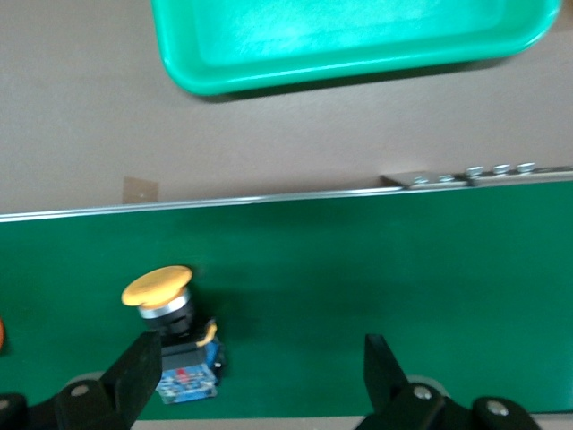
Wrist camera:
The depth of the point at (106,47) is 25.5 centimeters.
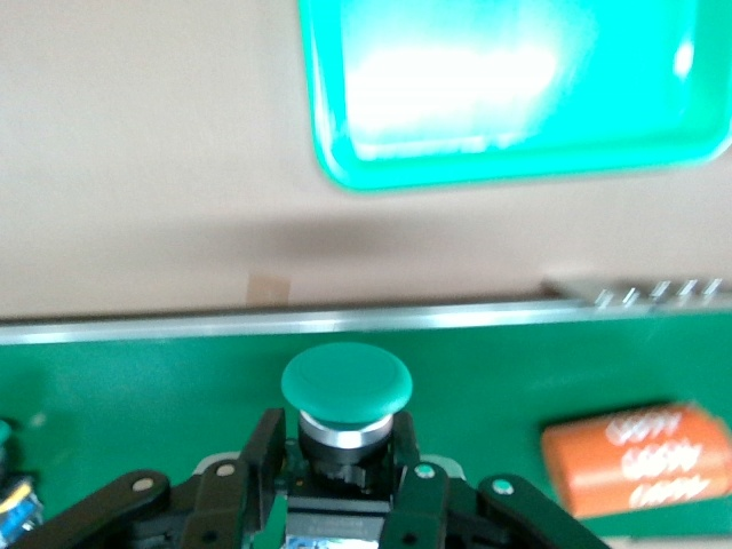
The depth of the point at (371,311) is 25.8 centimeters.
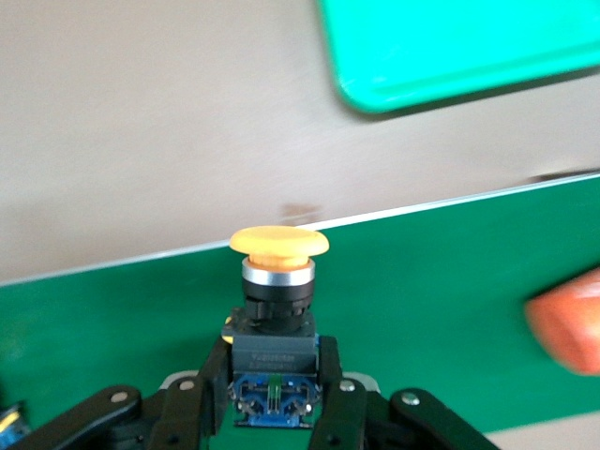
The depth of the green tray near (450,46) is 27.5 centimeters.
